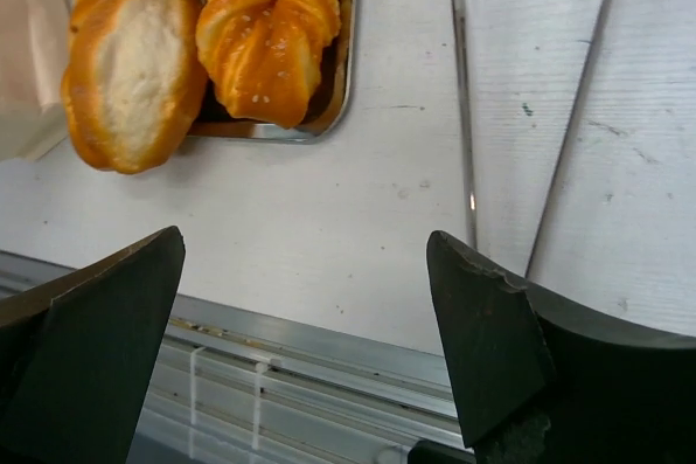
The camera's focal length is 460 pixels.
Looking at the split round roll at (133, 81) and the bag at (7, 1), the one closer to the robot's fingers is the split round roll.
